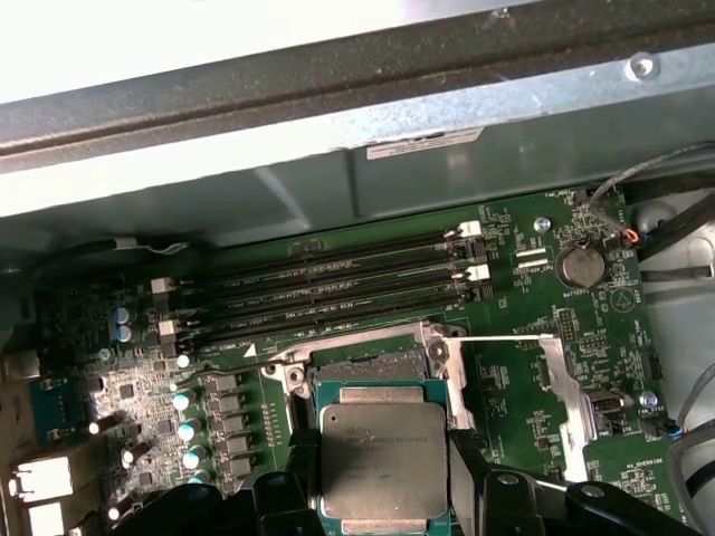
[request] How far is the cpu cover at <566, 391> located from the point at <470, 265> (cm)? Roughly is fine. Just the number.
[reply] 7
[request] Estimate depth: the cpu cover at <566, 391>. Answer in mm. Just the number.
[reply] 164
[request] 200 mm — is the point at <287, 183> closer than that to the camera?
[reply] yes
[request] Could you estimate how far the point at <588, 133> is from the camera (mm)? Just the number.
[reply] 135
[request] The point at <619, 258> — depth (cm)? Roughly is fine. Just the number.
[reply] 22
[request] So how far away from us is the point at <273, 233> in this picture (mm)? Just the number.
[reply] 208
